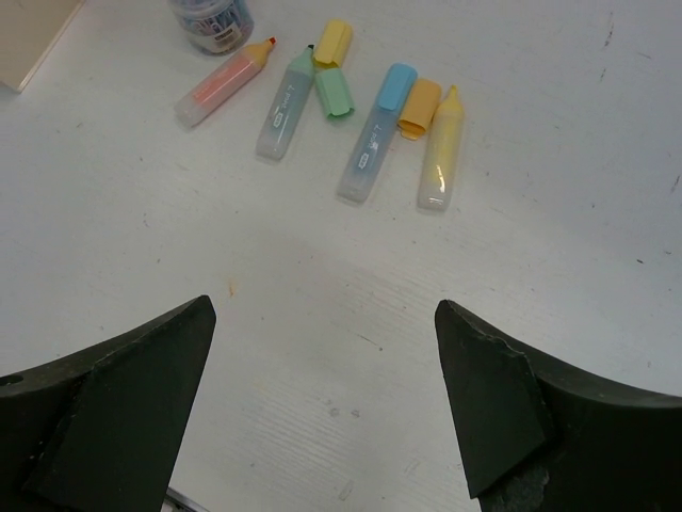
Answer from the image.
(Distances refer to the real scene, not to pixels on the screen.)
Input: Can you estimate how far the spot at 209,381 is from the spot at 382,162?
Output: 21.0 cm
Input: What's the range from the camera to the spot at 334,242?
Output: 32.0 cm
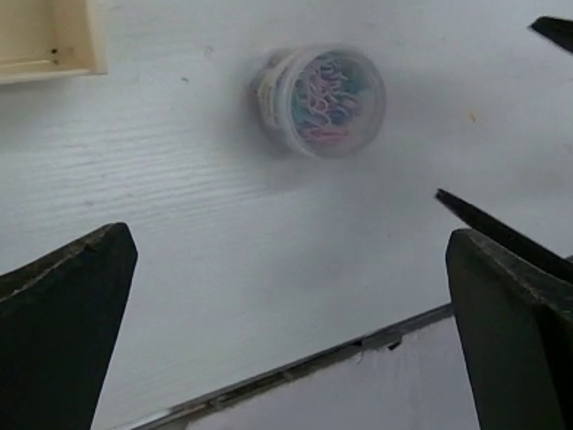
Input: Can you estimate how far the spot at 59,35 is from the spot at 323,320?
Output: 23.5 cm
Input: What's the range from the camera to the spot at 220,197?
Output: 32.6 cm
